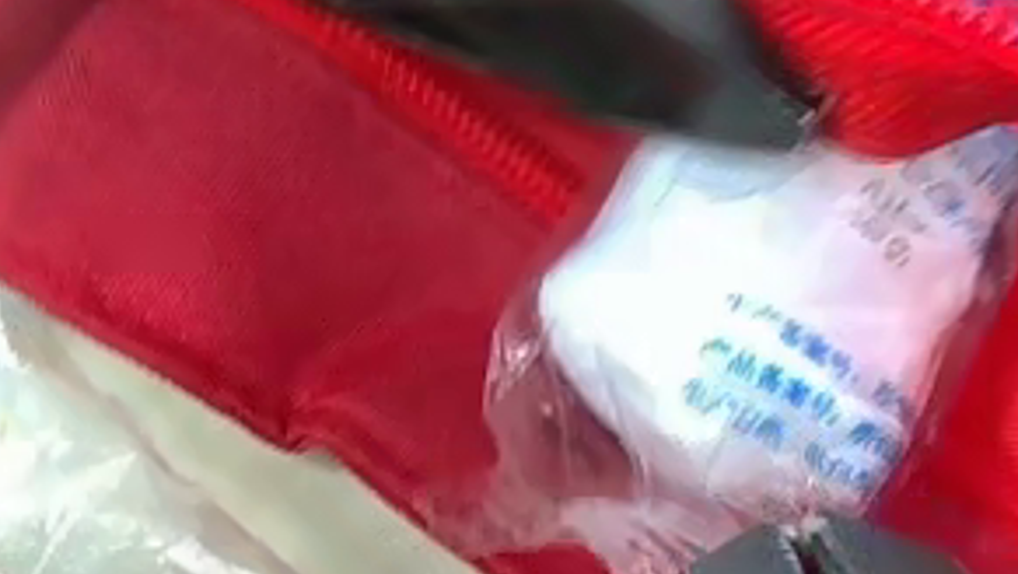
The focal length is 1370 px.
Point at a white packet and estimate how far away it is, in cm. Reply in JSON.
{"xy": [753, 344], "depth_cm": 11.0}
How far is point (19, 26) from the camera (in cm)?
15.6
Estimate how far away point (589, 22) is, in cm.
10.3
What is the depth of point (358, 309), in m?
0.138
